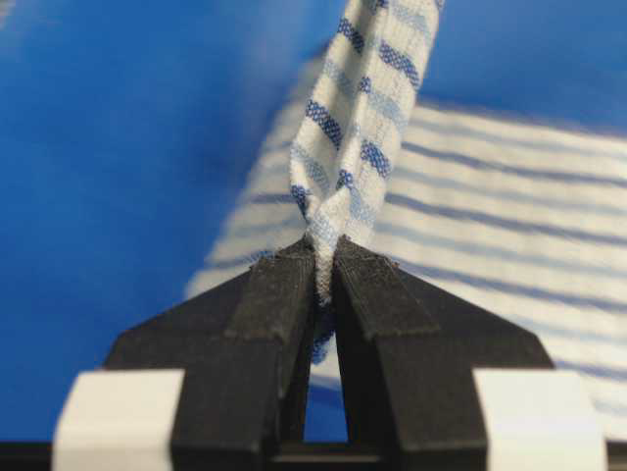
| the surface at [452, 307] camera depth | 4 inches |
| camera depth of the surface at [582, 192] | 10 inches |
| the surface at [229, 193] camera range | 11 inches |
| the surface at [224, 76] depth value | 12 inches |
